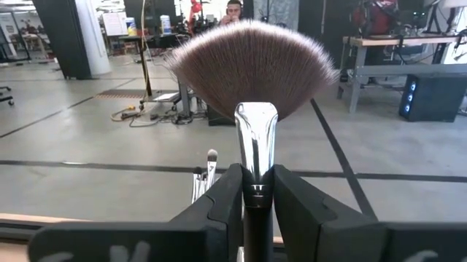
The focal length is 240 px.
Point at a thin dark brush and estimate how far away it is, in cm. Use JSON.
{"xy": [252, 62], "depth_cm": 10.6}
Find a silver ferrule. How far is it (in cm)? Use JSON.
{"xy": [255, 113], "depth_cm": 10.1}
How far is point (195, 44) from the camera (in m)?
0.106
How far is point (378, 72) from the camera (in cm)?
271.6
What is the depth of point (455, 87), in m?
2.356
